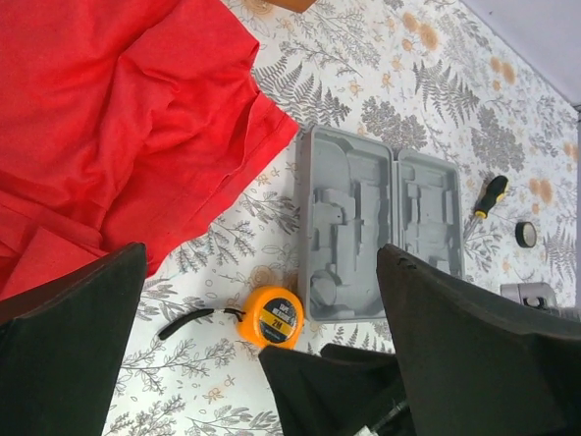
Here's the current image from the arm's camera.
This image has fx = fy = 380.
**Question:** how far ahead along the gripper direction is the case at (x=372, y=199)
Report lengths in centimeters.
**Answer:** 20.8cm

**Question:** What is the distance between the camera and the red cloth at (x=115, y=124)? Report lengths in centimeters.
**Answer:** 27.3cm

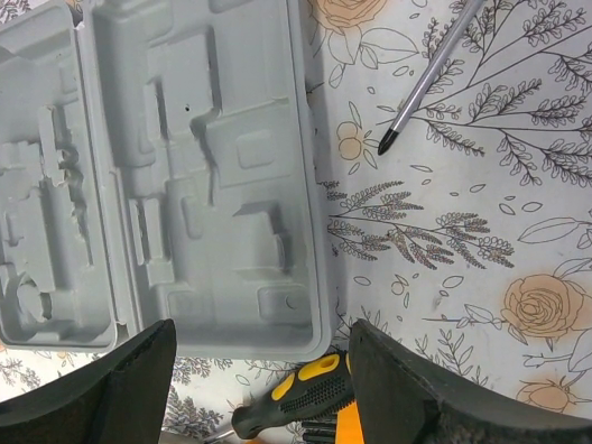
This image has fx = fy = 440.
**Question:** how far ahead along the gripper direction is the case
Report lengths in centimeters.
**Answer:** 11.2cm

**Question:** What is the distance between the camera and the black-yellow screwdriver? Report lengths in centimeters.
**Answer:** 19.7cm

